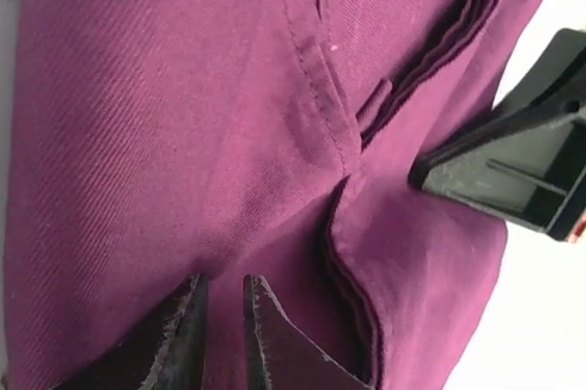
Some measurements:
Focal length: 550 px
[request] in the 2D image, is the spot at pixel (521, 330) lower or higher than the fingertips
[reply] Lower.
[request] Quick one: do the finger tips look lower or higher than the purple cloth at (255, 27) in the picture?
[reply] Lower.
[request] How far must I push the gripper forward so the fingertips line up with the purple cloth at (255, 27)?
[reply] 2.4 cm forward.
